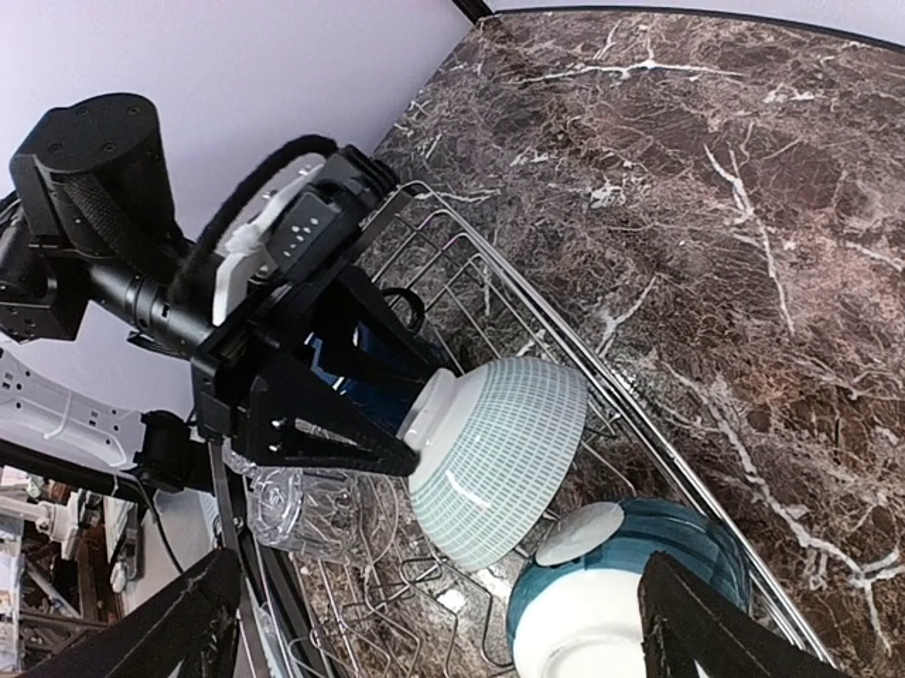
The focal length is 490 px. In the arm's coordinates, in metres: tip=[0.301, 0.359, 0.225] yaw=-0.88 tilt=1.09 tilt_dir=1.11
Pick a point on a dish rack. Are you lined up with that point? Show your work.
Dish rack: pixel (403, 615)
Going straight down, the gripper lands at: (597, 575)
Offset right in the image ≈ -0.208 m
Offset up in the image ≈ -0.028 m
Image right, in the arm's axes = (cos(yaw), sin(yaw)) = (cos(-0.88), sin(-0.88)) = (0.637, -0.771)
Image up, in the arm's axes = (-sin(yaw), cos(yaw)) = (0.771, 0.637)
Move = offset right × image right + offset up × image up = -0.208 × (0.637, -0.771) + (-0.028) × (0.771, 0.637) = (-0.154, 0.143) m
Target = tip + move = (0.301, 0.359) + (-0.154, 0.143) = (0.147, 0.502) m
Length of the move = √((-0.154)² + 0.143²) = 0.210 m
Lined up (within 0.02 m)? 0.210 ≥ 0.02, so no
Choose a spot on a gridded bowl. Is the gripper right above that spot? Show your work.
Gridded bowl: pixel (495, 431)
Going straight down, the gripper lands at: (597, 575)
Offset right in the image ≈ -0.028 m
Offset up in the image ≈ 0.058 m
Image right, in the arm's axes = (cos(yaw), sin(yaw)) = (cos(-0.88), sin(-0.88)) = (0.637, -0.771)
Image up, in the arm's axes = (-sin(yaw), cos(yaw)) = (0.771, 0.637)
Move = offset right × image right + offset up × image up = -0.028 × (0.637, -0.771) + 0.058 × (0.771, 0.637) = (0.027, 0.059) m
Target = tip + move = (0.301, 0.359) + (0.027, 0.059) = (0.328, 0.418) m
Length of the move = √(0.027² + 0.059²) = 0.065 m
Lined up (within 0.02 m)? 0.065 ≥ 0.02, so no
